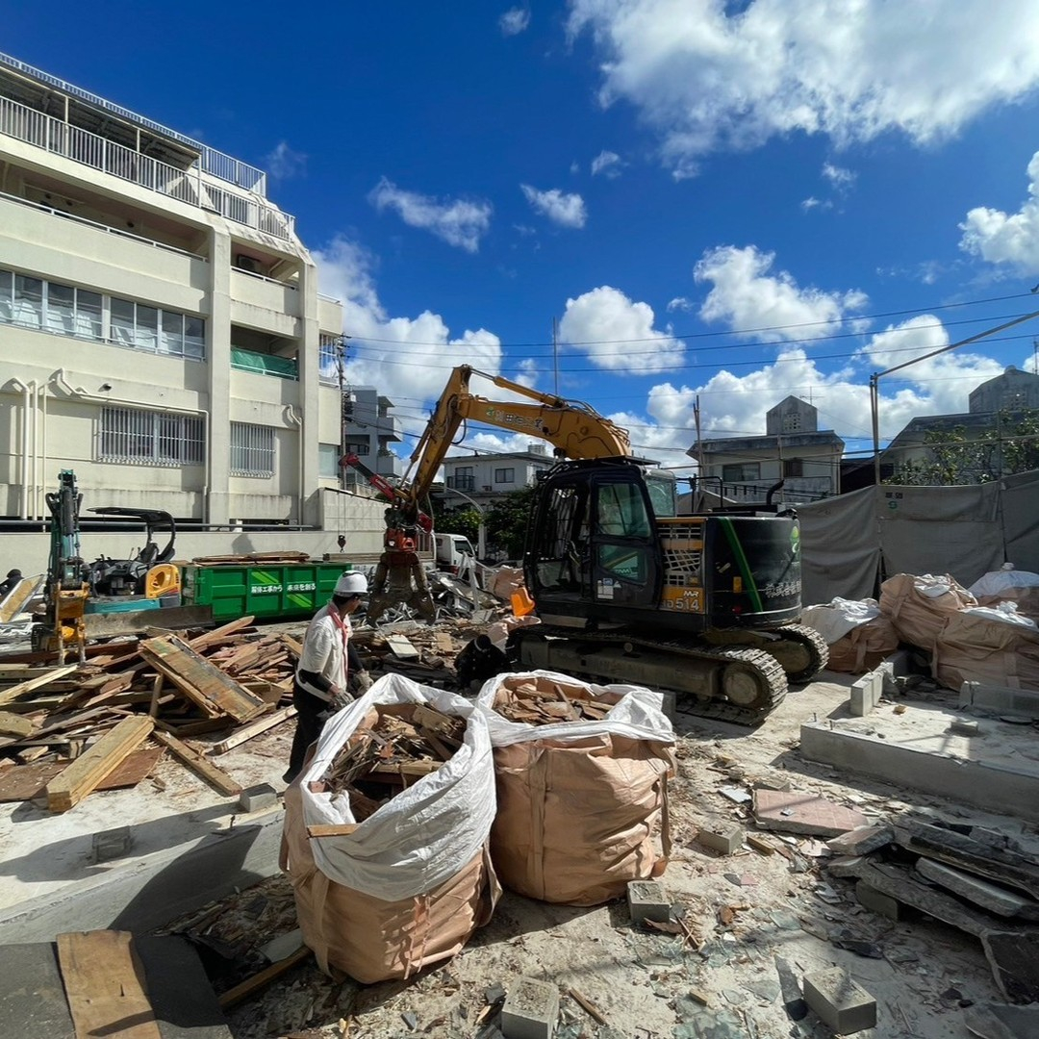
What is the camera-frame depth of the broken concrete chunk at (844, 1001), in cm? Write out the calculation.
Edge pixels: (806, 973), (866, 1030)
Physical span across the view ~ 34.3 cm
Span in the image = sqrt((866 - 806)**2 + (1030 - 973)**2) = 83 px
Focal length ~ 620 px
Depth = focal length * physical span / span in the image = 620 * 34.3 / 83 = 256.2 cm
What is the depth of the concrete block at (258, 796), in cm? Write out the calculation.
Edge pixels: (238, 805), (277, 792)
Physical span across the view ~ 29.5 cm
Span in the image = sqrt((277 - 238)**2 + (805 - 792)**2) = 41 px
Depth = focal length * physical span / span in the image = 620 * 29.5 / 41 = 446.1 cm
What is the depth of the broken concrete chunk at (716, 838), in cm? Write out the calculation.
Edge pixels: (695, 838), (743, 838)
Physical span across the view ~ 30.5 cm
Span in the image = 743 - 695 = 48 px
Depth = focal length * physical span / span in the image = 620 * 30.5 / 48 = 394.0 cm
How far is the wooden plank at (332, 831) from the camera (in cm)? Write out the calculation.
Edge pixels: (307, 831), (357, 828)
Physical span across the view ~ 21.4 cm
Span in the image = sqrt((357 - 307)**2 + (831 - 828)**2) = 50 px
Depth = focal length * physical span / span in the image = 620 * 21.4 / 50 = 265.4 cm
